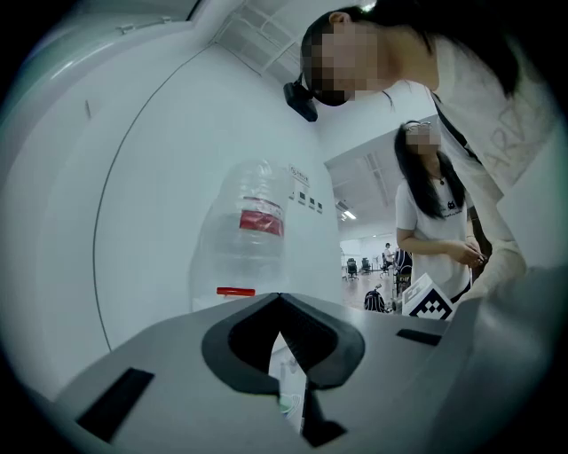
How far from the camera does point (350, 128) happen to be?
1434 mm

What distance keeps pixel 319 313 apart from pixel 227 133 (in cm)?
85.5

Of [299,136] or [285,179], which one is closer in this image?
[285,179]

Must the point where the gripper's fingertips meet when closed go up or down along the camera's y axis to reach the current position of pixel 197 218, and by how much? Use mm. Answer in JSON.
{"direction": "up", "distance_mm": 85}

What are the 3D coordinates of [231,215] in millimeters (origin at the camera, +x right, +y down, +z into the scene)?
(-164, -37, 402)

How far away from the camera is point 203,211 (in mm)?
489

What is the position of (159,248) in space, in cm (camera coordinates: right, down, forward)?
(-41.9, 7.4, 35.2)

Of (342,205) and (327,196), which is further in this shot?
(342,205)

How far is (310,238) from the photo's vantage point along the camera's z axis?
103.7cm

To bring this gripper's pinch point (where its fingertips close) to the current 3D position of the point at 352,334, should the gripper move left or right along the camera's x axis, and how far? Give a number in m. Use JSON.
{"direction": "right", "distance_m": 0.025}

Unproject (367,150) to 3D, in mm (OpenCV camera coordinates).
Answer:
(1046, -953, 1366)

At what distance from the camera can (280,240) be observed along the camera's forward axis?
0.464m

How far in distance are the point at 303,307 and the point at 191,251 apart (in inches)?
19.56

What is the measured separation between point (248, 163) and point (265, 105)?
96.3cm

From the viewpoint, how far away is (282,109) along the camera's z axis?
1116mm

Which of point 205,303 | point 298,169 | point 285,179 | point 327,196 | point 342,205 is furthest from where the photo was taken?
point 342,205

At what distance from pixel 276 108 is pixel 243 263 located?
1413 millimetres

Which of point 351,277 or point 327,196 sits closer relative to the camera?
point 327,196

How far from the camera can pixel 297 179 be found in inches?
41.71

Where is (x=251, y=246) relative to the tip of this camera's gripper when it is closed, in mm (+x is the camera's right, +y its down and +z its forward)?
(-102, 6, 274)

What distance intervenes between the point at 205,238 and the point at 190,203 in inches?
6.69

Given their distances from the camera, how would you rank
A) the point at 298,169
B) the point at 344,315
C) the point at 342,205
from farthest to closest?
1. the point at 342,205
2. the point at 298,169
3. the point at 344,315

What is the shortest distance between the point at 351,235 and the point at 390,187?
8.959 feet

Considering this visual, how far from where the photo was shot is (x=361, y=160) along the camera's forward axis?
126.28 inches

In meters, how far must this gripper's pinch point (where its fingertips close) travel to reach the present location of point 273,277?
0.330

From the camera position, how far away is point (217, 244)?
38.2 centimetres

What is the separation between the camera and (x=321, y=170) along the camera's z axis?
60.36 inches
